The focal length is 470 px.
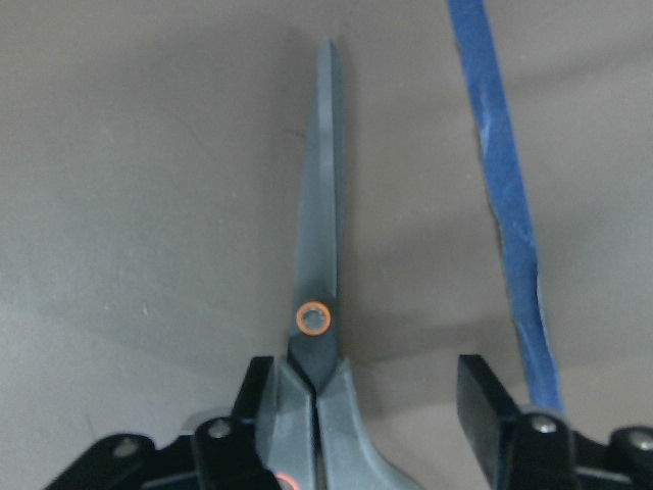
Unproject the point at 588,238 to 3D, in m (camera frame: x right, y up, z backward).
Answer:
(0.081, 0.002, -0.149)

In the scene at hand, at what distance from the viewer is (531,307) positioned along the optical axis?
0.506 feet

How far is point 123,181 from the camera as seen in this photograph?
152 mm

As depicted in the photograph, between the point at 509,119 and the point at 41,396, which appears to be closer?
the point at 509,119

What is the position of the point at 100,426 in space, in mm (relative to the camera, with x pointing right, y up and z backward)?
(-83, -66, -170)

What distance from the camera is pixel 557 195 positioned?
0.482 ft

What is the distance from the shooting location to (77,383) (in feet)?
0.546

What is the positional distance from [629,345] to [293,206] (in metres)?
0.119

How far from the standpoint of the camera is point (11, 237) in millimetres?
157

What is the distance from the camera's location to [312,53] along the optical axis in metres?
0.142

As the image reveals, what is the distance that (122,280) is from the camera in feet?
0.520

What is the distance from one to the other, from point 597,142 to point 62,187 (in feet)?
0.554

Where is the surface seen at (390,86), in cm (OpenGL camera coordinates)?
(1.8, 4.8, -14.3)

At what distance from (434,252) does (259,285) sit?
58mm

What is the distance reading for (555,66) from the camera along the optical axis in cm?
14.0

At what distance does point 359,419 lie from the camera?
0.155 metres

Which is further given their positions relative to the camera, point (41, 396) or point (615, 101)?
point (41, 396)

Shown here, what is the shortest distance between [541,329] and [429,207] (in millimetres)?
55

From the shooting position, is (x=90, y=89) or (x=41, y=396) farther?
(x=41, y=396)

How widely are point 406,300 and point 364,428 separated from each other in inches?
1.76
